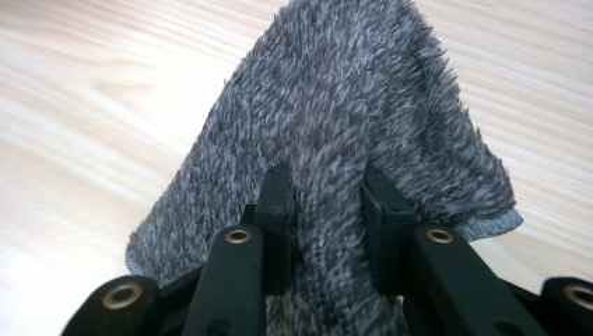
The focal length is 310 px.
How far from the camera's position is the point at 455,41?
0.212 meters

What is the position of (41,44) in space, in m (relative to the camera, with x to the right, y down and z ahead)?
(-0.173, -0.084, 0.205)

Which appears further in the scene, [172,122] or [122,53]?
[122,53]

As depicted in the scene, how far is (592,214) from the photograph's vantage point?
16.2cm

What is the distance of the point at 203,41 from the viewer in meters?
0.208

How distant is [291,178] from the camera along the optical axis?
9.4 centimetres

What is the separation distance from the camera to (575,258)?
0.499 feet

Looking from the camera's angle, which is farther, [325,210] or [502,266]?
[502,266]

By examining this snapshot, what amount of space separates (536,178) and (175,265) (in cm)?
19.1

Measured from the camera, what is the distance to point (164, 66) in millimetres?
199

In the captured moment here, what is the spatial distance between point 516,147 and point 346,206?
148mm

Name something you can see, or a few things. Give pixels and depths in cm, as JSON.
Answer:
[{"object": "cloth", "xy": [336, 118], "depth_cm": 9.5}]

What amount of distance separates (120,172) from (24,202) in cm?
5.0

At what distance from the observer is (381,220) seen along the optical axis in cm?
7.4

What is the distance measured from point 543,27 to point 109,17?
0.313 metres

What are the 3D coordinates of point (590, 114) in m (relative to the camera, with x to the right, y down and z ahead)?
(0.184, -0.033, 0.188)

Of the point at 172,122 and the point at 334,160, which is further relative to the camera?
the point at 172,122

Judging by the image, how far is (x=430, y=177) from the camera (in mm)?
104
